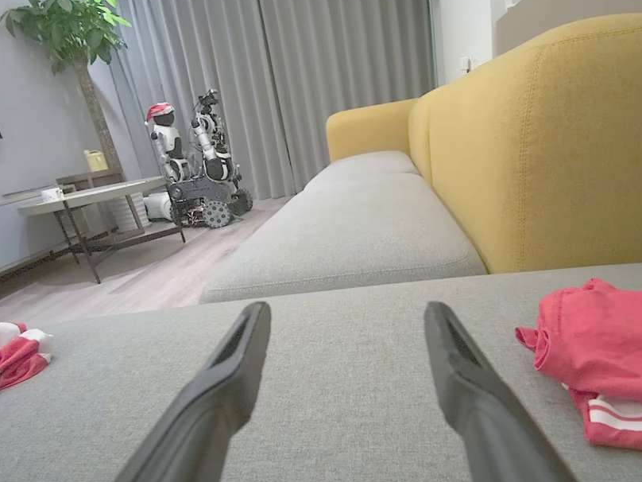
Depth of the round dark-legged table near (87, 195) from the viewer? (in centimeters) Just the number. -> 212.9
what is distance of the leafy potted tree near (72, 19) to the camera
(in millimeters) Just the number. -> 2971
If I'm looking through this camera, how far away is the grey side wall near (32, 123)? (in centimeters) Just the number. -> 295.2
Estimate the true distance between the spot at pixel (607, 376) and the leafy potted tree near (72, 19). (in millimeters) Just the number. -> 3739
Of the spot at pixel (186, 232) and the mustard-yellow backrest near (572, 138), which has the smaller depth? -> mustard-yellow backrest near (572, 138)
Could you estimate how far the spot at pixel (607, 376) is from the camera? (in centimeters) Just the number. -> 24.0
